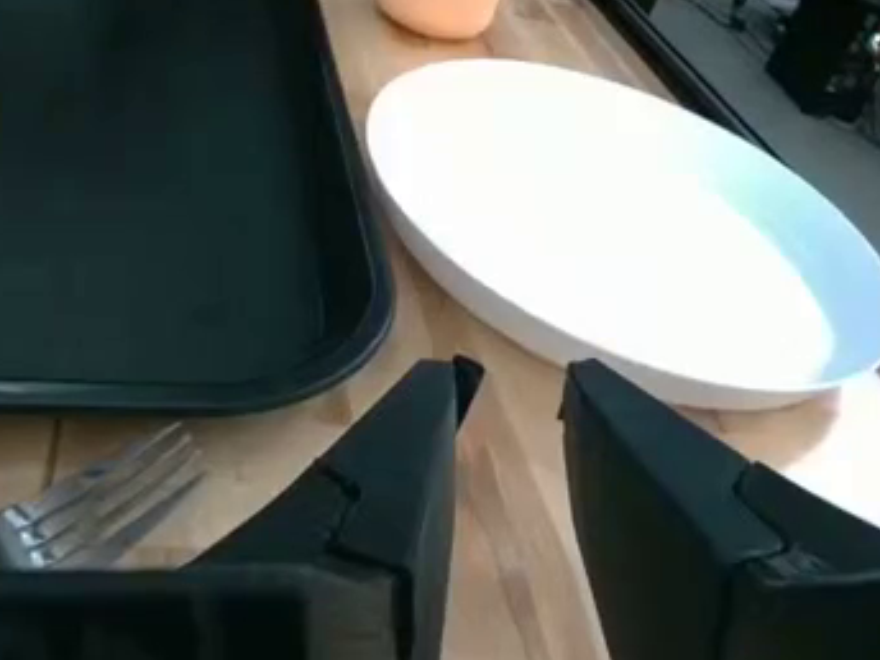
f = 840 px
If this image were displayed normally, would the part of the white plate seen at x=625, y=239 show up on the left or right half?
Answer:
right
In a sideways sweep starting at the far right edge of the camera view, does the gripper line up with the fork seen at x=85, y=520 before or after its current spot?
Answer:
after
